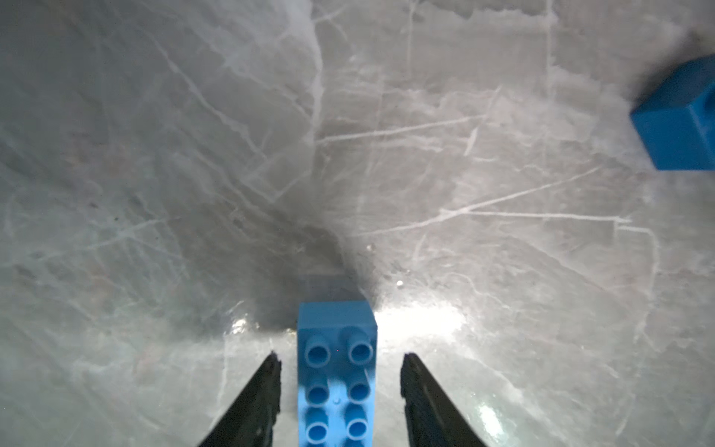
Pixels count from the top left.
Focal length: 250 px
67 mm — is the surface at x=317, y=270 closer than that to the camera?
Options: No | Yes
No
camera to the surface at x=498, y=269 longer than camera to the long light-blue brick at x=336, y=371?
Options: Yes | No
Yes
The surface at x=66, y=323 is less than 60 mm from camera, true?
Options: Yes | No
No
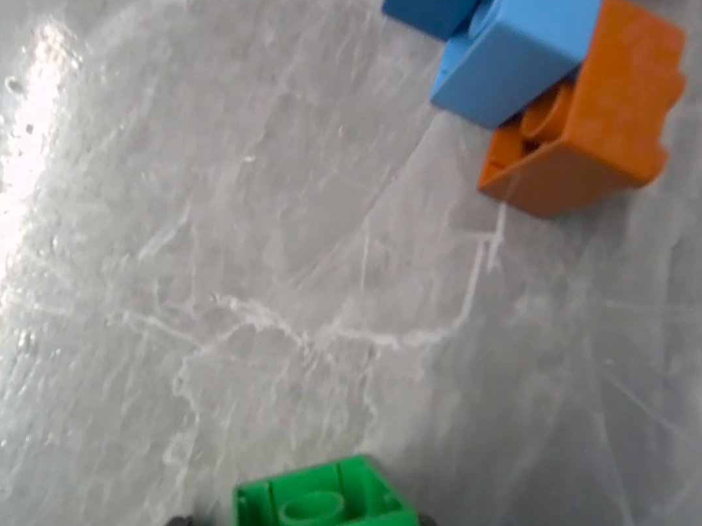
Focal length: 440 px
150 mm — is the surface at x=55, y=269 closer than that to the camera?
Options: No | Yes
Yes
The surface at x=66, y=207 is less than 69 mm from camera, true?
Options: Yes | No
No
